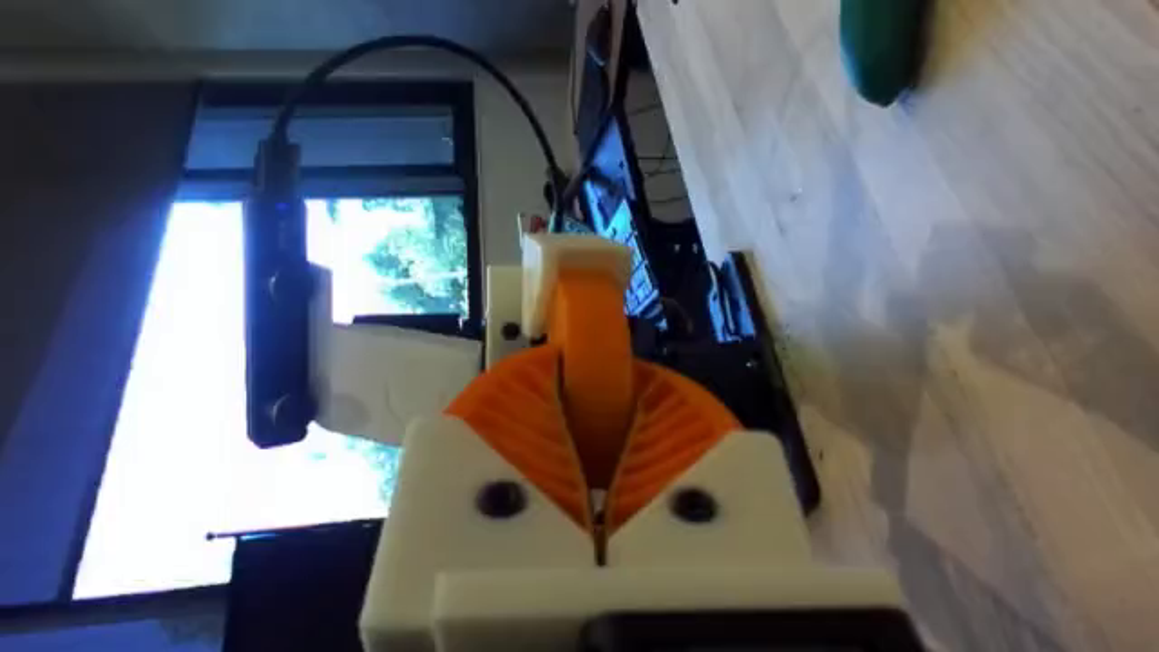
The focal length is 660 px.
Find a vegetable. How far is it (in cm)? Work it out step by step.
Location: (886, 46)
Edges: (844, 53), (924, 53)
Size in pixels = 924 − 844 = 80 px
Actual size ≈ 3.3 cm
Distance from the camera = focal length × actual size ÷ size in pixels = 660 × 3.3 ÷ 80 = 27.2 cm
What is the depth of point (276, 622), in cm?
183.6
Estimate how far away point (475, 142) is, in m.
3.116
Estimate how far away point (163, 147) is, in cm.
289.2
